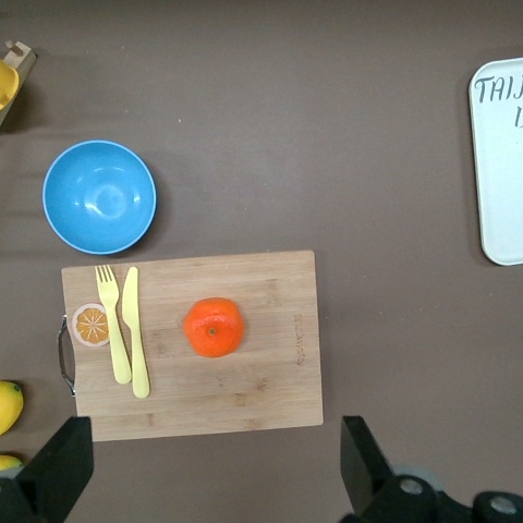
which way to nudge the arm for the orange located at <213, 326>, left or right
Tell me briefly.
left
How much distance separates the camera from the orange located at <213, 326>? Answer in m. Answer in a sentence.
It's about 0.49 m away.
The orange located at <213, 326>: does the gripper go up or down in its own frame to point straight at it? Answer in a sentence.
It's down.
